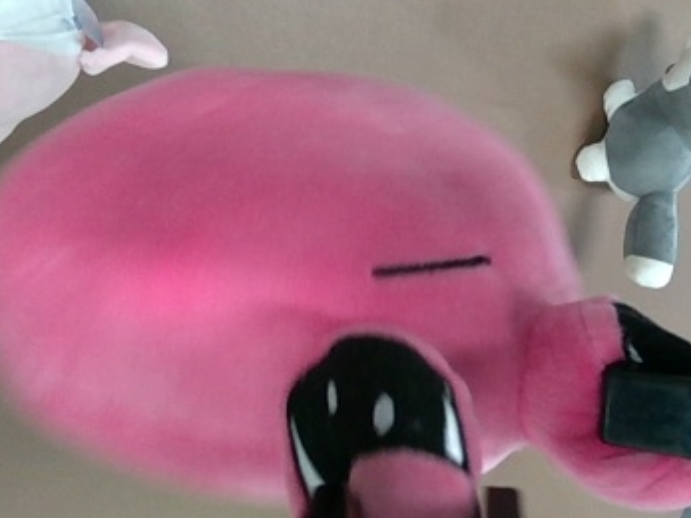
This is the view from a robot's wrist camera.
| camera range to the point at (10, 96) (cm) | 36 |
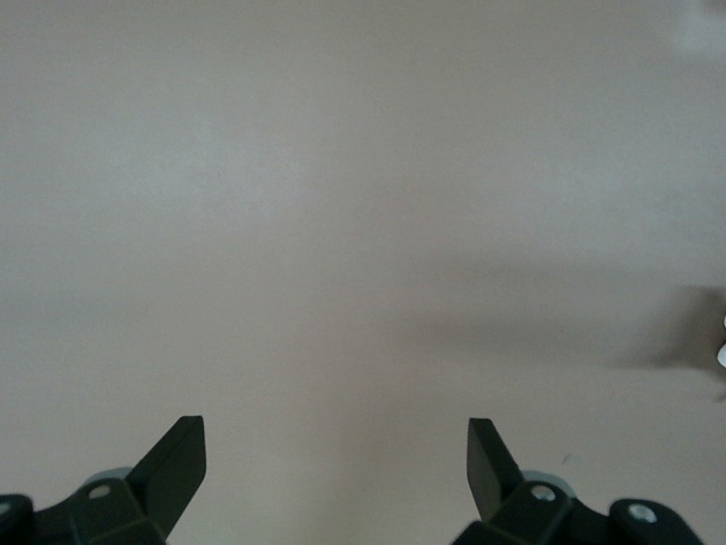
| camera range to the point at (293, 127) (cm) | 58 |
